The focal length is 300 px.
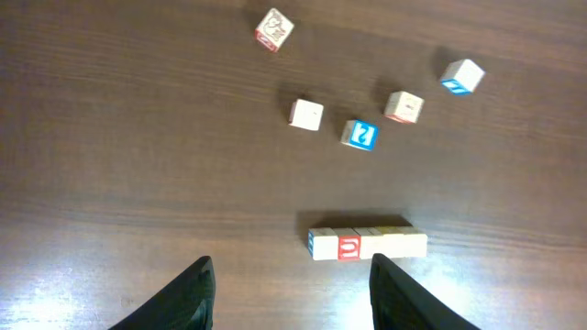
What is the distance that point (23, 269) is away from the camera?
333 millimetres

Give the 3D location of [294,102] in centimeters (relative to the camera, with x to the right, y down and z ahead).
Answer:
(0.1, -7.7, 36.3)

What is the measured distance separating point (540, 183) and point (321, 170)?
0.343 metres

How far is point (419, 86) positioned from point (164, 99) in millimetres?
318

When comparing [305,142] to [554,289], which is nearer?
[305,142]

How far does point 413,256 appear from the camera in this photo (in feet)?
1.262

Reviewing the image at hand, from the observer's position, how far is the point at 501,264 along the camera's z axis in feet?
1.471

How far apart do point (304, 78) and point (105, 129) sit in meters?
0.234

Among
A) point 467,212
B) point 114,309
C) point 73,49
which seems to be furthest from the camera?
point 467,212

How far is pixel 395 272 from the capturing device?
78mm

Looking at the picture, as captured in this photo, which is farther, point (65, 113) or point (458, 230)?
point (458, 230)

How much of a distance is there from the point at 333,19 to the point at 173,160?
25.5cm

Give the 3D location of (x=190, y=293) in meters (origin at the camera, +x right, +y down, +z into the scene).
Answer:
(-0.026, 0.032, 0.074)

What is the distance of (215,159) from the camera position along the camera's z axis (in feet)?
1.165

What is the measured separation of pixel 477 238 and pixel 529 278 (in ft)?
0.404

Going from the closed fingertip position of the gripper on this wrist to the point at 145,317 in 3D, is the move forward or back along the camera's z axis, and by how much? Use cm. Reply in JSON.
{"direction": "back", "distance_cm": 3.6}

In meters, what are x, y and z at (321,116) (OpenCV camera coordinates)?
(0.034, -0.061, 0.371)

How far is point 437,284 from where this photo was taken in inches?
17.02

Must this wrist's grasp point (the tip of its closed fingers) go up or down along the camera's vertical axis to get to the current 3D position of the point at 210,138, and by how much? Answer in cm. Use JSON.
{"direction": "up", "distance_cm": 6.6}

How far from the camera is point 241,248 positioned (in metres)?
0.374

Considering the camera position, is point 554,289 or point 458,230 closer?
point 458,230

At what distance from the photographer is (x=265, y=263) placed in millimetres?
382

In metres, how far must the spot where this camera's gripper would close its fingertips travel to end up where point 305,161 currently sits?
0.283

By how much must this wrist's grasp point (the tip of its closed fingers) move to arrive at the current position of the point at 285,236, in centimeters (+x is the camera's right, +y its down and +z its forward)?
(-1.0, 5.6, 28.7)

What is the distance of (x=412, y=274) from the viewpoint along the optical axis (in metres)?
0.423

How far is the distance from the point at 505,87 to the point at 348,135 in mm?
248

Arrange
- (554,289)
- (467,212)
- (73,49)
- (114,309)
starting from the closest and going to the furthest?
(73,49)
(114,309)
(467,212)
(554,289)
